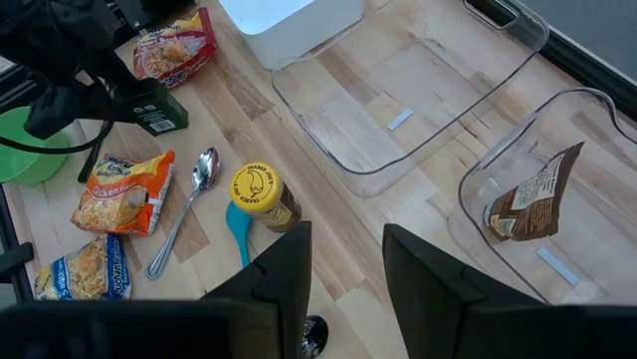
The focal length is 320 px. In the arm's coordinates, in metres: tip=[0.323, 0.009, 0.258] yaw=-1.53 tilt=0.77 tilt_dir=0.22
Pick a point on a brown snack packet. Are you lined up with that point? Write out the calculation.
Brown snack packet: pixel (523, 213)
Spot straight below the gripper: (371, 291)
Offset right in the image: about 0.142 m
Offset up in the image: about 0.060 m
Image right, in the arm's axes = (cos(yaw), sin(yaw)) = (cos(-1.53), sin(-1.53)) = (0.041, -0.999)
Image up, in the arm's axes = (-sin(yaw), cos(yaw)) = (0.999, 0.041)
Move = offset right * image right + offset up * image up = 0.142 * (0.041, -0.999) + 0.060 * (0.999, 0.041) = (0.066, -0.139) m
Target = tip + move = (0.323, 0.009) + (0.066, -0.139) = (0.389, -0.130) m
Length of the move = sqrt(0.066^2 + (-0.139)^2) = 0.154 m
Lined up (within 0.02 m)? 0.154 >= 0.02, so no
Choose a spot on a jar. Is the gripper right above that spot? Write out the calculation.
Jar: pixel (262, 195)
Spot straight below the gripper: (371, 291)
Offset right in the image: about -0.092 m
Offset up in the image: about 0.078 m
Image right, in the arm's axes = (cos(yaw), sin(yaw)) = (cos(-1.53), sin(-1.53)) = (0.041, -0.999)
Image up, in the arm's axes = (-sin(yaw), cos(yaw)) = (0.999, 0.041)
Move = offset right * image right + offset up * image up = -0.092 * (0.041, -0.999) + 0.078 * (0.999, 0.041) = (0.074, 0.095) m
Target = tip + move = (0.323, 0.009) + (0.074, 0.095) = (0.397, 0.104) m
Length of the move = sqrt(0.074^2 + 0.095^2) = 0.120 m
Lined up (within 0.02 m)? 0.120 >= 0.02, so no
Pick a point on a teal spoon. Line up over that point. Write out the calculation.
Teal spoon: pixel (237, 219)
Spot straight below the gripper: (371, 291)
Offset right in the image: about -0.158 m
Offset up in the image: about 0.085 m
Image right, in the arm's axes = (cos(yaw), sin(yaw)) = (cos(-1.53), sin(-1.53)) = (0.041, -0.999)
Image up, in the arm's axes = (-sin(yaw), cos(yaw)) = (0.999, 0.041)
Move = offset right * image right + offset up * image up = -0.158 * (0.041, -0.999) + 0.085 * (0.999, 0.041) = (0.078, 0.161) m
Target = tip + move = (0.323, 0.009) + (0.078, 0.161) = (0.401, 0.170) m
Length of the move = sqrt(0.078^2 + 0.161^2) = 0.179 m
Lined up already (within 0.02 m)? 0.179 >= 0.02, so no
